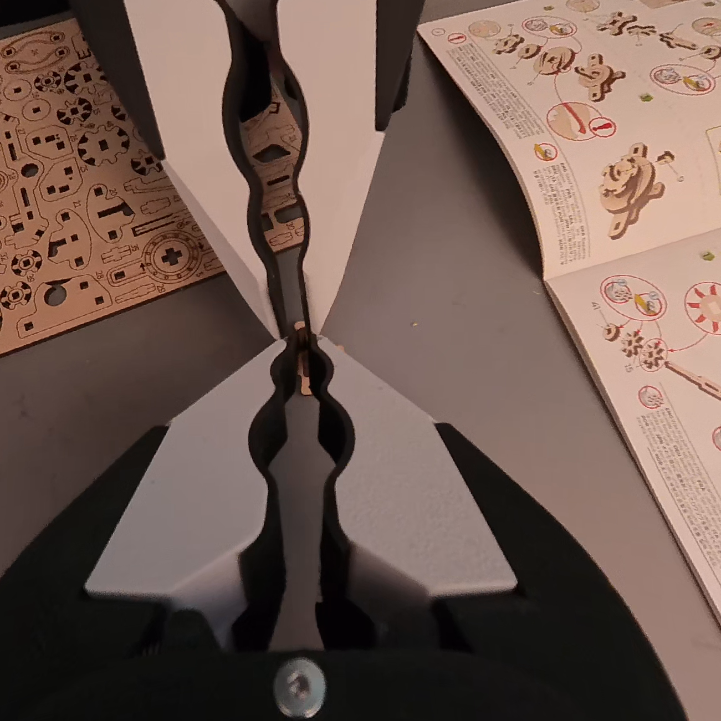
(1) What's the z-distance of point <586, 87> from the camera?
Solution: 21.1 cm
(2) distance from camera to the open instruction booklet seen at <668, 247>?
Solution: 20.3 cm
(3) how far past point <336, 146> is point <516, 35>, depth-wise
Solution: 10.5 cm
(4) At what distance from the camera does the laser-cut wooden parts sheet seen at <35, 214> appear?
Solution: 17.9 cm
